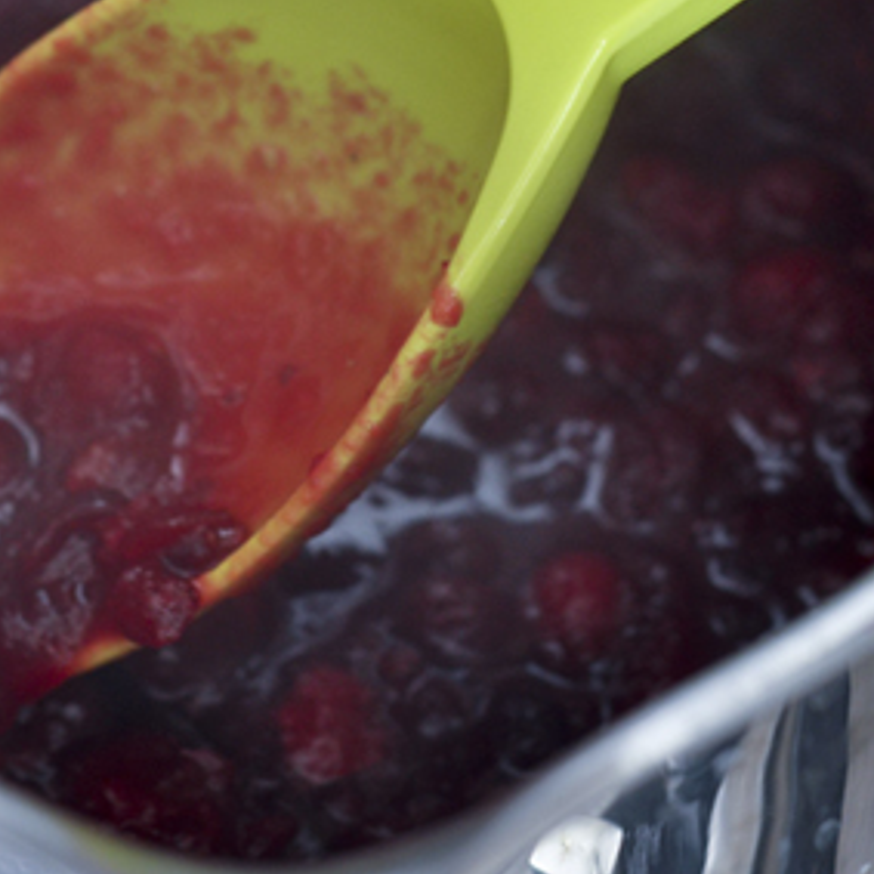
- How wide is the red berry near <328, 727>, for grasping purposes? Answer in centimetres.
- 1.2 centimeters.
